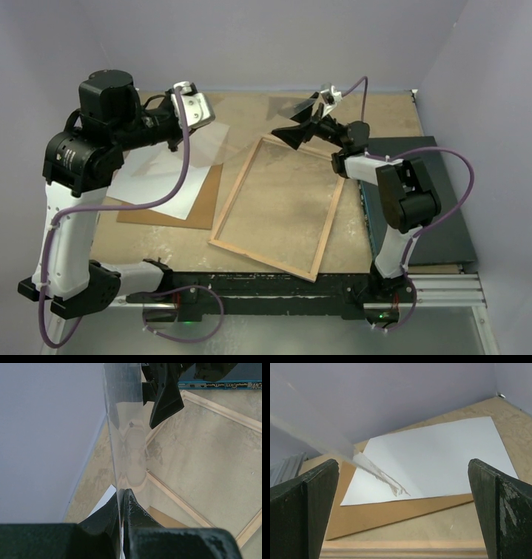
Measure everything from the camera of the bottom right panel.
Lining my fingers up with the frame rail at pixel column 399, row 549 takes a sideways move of 0.9 cm left.
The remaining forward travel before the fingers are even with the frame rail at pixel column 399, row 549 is 1.2 cm.
